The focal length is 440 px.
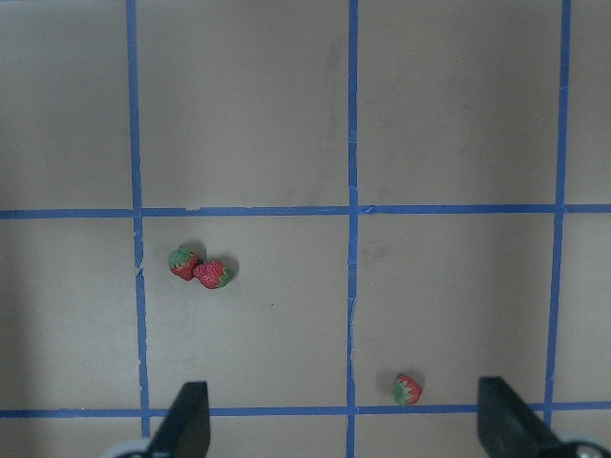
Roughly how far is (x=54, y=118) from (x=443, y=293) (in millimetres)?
477

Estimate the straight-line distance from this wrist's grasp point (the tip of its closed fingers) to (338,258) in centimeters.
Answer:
34.7

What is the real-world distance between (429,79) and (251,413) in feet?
1.420

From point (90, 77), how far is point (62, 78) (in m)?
0.030

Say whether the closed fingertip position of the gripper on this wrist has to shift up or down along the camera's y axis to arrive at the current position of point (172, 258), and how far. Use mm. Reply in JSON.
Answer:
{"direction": "up", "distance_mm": 28}

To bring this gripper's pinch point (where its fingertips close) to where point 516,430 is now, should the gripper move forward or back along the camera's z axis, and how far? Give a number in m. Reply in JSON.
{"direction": "back", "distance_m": 0.041}

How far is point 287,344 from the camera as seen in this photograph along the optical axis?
51.6cm

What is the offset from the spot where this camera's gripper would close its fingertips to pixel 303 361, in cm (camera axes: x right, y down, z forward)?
(-1.7, 9.5, 35.8)

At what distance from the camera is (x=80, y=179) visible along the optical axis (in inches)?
19.40

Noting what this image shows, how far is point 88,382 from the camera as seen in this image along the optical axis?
1.694ft

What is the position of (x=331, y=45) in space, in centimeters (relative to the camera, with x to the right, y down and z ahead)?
(2.7, -20.1, 48.2)

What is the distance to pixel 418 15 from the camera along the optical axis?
480mm

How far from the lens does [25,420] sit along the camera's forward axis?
52.0 cm

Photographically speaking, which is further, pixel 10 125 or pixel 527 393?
pixel 527 393

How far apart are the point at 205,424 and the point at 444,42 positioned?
47.0 centimetres

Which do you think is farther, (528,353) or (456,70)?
(528,353)

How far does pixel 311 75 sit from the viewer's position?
1.590ft

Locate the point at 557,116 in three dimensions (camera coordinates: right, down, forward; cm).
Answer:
(27.9, -12.7, 49.3)

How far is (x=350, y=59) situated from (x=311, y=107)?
0.218 feet

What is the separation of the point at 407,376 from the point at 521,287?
0.551 feet

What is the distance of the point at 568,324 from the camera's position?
1.702 feet

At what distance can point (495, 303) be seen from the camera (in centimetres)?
51.5

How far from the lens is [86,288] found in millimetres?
505

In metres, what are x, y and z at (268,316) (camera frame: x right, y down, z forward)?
(-0.044, 0.099, 0.512)
